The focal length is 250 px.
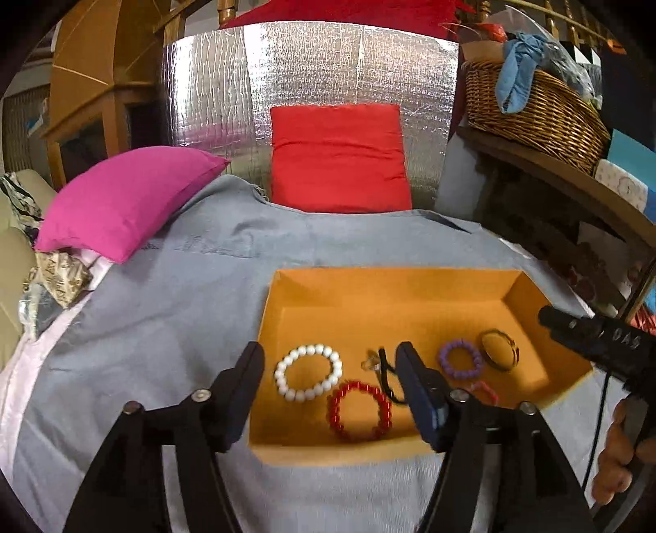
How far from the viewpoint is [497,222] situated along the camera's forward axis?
0.869 metres

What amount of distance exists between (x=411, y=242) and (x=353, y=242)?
0.381 ft

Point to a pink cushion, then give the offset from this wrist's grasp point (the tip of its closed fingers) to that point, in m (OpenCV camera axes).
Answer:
(123,201), offset (-0.316, -0.158, 0.147)

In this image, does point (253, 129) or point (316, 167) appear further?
point (253, 129)

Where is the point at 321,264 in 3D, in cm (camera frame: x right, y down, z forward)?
(-1.0, -2.6, 40.6)

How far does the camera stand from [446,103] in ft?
2.045

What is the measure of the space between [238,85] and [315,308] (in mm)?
768

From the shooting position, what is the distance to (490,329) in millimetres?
279

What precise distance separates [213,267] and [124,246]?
154mm

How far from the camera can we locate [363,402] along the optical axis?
21.4 centimetres

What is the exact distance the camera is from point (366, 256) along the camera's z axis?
0.423 meters

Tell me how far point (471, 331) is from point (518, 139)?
51.8cm

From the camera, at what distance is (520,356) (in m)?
0.247

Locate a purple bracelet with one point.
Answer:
(460, 364)

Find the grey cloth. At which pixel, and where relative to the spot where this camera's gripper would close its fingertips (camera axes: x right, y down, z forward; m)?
[164,312], offset (-0.235, 0.010, 0.173)

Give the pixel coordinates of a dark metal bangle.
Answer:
(499, 349)

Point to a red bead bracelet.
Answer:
(359, 411)

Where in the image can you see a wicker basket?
[533,107]

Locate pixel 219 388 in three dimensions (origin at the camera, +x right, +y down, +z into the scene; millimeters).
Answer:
(-38, 38, 76)

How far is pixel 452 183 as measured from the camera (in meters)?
0.866

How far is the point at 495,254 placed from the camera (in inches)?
17.34

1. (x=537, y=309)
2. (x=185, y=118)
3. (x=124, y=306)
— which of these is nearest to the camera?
(x=537, y=309)

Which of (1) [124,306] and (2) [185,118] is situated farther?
(2) [185,118]
